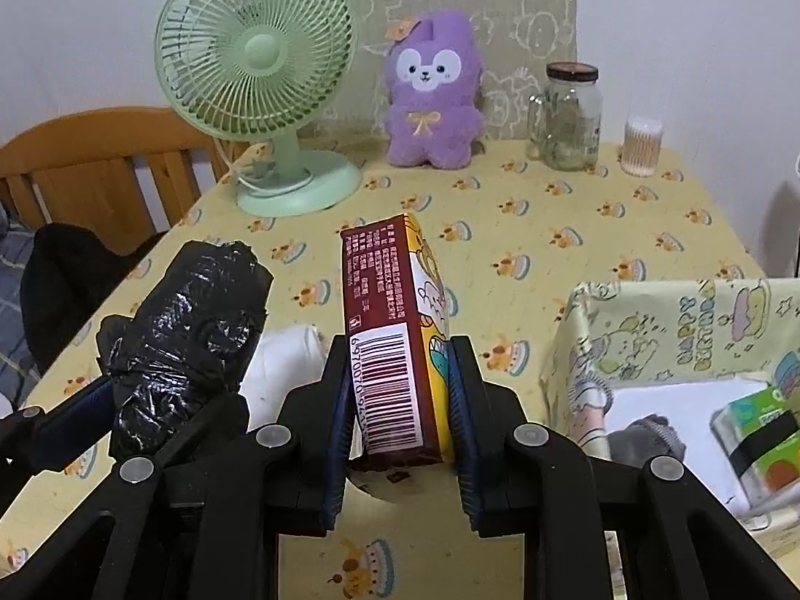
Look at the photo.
the purple plush at (432, 67) distance from viewpoint (cm): 57.6
the purple plush at (432, 67) width estimate (cm): 12.2
real distance the green fan at (254, 34) to the purple plush at (432, 67) (cm): 26.6
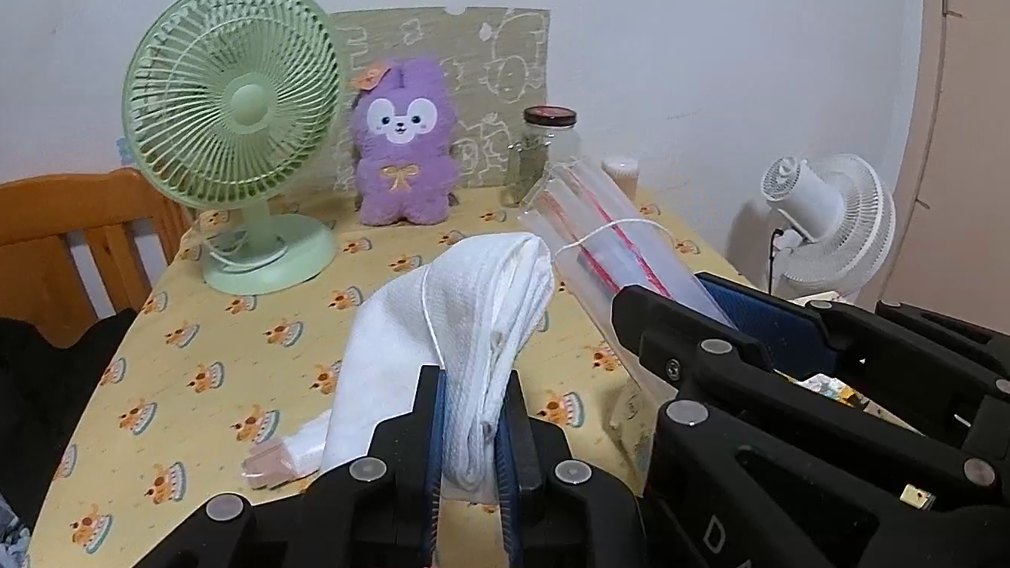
the purple plush at (405, 173) distance from viewpoint (cm): 57.7
real distance the green fan at (234, 81) to the purple plush at (405, 173) (cm): 27.6
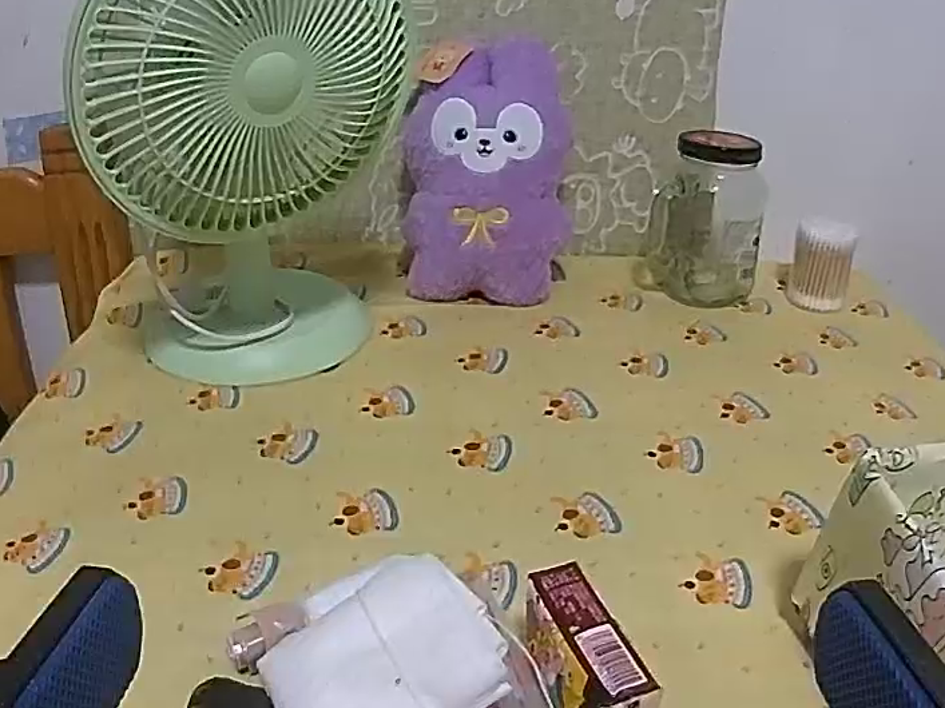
the green desk fan at (238, 67) distance from viewpoint (cm): 41.7
real distance the green desk fan at (238, 67) to the purple plush toy at (483, 132) (cm): 27.0
